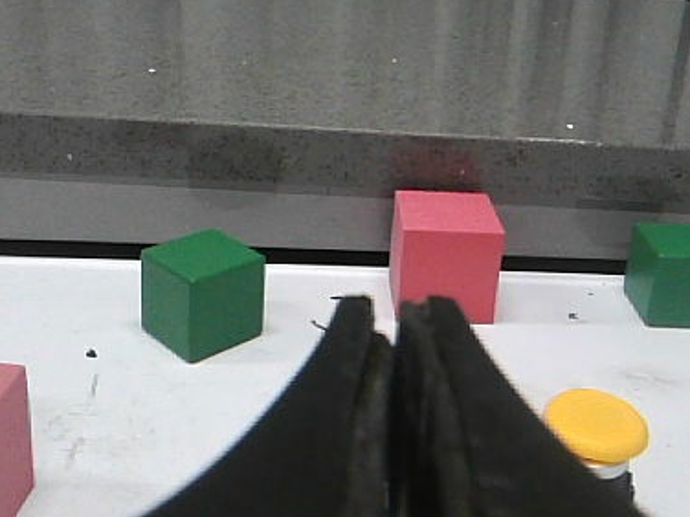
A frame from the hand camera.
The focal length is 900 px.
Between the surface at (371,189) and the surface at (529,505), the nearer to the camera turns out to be the surface at (529,505).
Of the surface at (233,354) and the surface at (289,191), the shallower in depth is the surface at (233,354).
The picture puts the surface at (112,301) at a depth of 21.4 inches.
